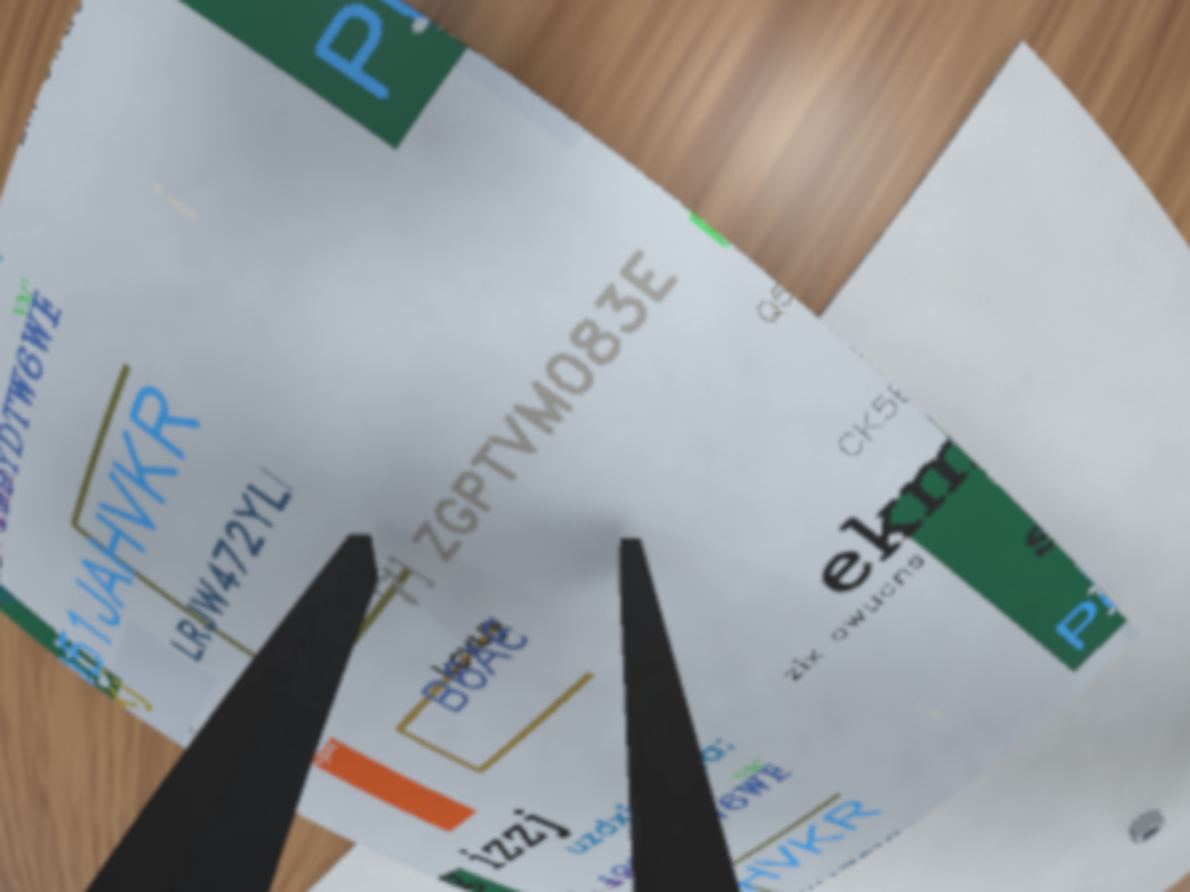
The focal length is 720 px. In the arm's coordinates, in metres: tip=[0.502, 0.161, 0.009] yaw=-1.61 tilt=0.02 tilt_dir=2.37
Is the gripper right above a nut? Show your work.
Nut: pixel (1146, 826)
Going straight down, the gripper lands at: (498, 543)
Offset right in the image ≈ 0.218 m
Offset up in the image ≈ -0.146 m
Image right, in the arm's axes = (cos(yaw), sin(yaw)) = (cos(-1.61), sin(-1.61)) = (-0.039, -0.999)
Image up, in the arm's axes = (-sin(yaw), cos(yaw)) = (0.999, -0.039)
Move = offset right × image right + offset up × image up = 0.218 × (-0.039, -0.999) + (-0.146) × (0.999, -0.039) = (-0.154, -0.212) m
New position = tip + move = (0.502, 0.161) + (-0.154, -0.212) = (0.348, -0.051) m
Length of the move = √((-0.154)² + (-0.212)²) = 0.262 m
Lined up (within 0.02 m)? 0.262 ≥ 0.02, so no
